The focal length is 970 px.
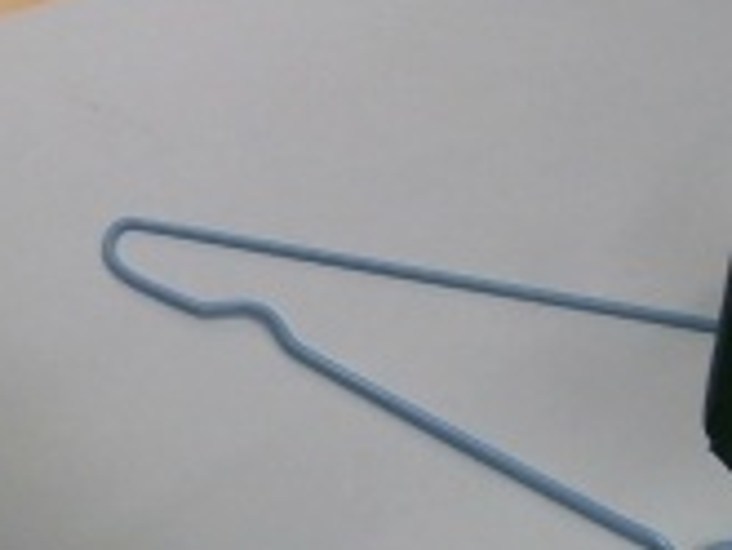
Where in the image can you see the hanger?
(397, 365)

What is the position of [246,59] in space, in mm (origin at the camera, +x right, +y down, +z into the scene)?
(-59, -105, 464)

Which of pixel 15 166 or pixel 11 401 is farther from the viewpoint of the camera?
pixel 15 166

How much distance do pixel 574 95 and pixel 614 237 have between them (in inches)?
4.07

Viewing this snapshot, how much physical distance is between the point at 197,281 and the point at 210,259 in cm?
1.3

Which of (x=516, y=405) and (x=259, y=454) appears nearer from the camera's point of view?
(x=259, y=454)

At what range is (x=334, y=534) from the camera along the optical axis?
0.286 m

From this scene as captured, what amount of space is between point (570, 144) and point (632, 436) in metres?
0.160

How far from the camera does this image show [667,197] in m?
0.431

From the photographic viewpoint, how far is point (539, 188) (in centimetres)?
42.3

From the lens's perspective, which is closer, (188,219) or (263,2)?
(188,219)

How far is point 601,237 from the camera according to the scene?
40.4 centimetres

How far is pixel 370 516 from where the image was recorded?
293 mm

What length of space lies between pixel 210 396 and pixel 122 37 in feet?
0.752

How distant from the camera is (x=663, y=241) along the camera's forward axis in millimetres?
409

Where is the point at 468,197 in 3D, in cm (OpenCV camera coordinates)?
(4.0, -3.2, 41.1)

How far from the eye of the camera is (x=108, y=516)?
0.276 metres

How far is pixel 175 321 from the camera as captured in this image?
33.5 centimetres
